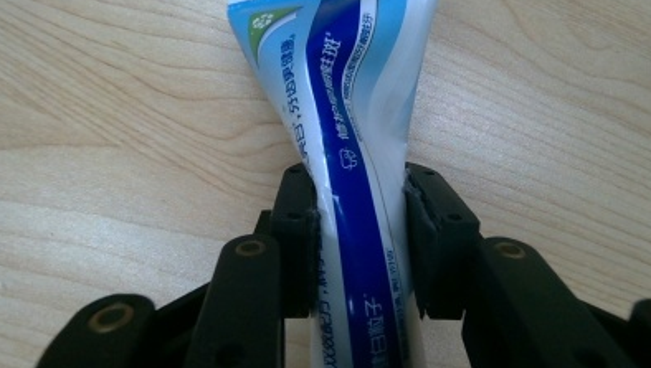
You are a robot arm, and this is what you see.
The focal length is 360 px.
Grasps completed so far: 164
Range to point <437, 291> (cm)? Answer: approximately 7.7 centimeters
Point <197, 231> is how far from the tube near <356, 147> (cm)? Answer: approximately 6.4 centimeters
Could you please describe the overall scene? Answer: A blue and white tube with printed lettering and a small green area near its top is held between two black gripper fingers. The fingers extend from the lower part of the view and have ring-shaped fittings at their joints. Behind them is a pale, wood-grained surface.
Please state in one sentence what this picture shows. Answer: The picture shows a black two-fingered gripper holding a blue and white tube with printed text above a light wooden surface.
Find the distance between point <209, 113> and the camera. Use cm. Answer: approximately 11.6 centimeters
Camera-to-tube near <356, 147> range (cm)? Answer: approximately 7.9 centimeters
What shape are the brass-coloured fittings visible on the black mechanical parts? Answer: They are ring-shaped.
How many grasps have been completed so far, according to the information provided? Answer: 164 grasps.
